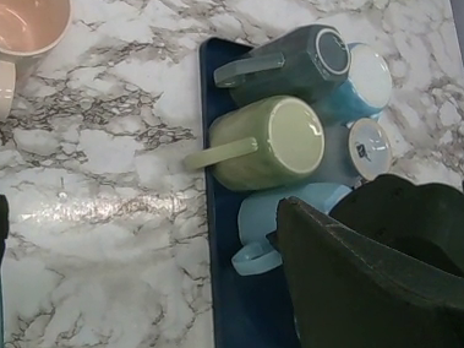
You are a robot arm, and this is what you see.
Question: If the camera were rotated 180 degrees about its viewing axis, would the mug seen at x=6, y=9 appear to the right of the gripper?
(A) yes
(B) no
Answer: A

Question: Say someone nudges the mug straight toward the middle of the picture. Would it slide right or left?
(A) left
(B) right
Answer: B

